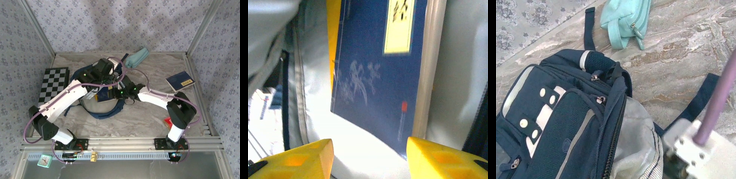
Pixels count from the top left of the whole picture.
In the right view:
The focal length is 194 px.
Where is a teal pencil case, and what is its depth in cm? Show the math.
Pixel: (625, 19)
Opposite edges: (600, 23), (647, 24)
Size in pixels = √((647 − 600)² + (24 − 23)²) = 47 px
Real size ≈ 10.0 cm
Depth = focal length × real size / size in pixels = 194 × 10.0 / 47 = 41.3 cm
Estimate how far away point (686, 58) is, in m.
0.38
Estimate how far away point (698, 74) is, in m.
0.36
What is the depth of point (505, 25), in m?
0.46
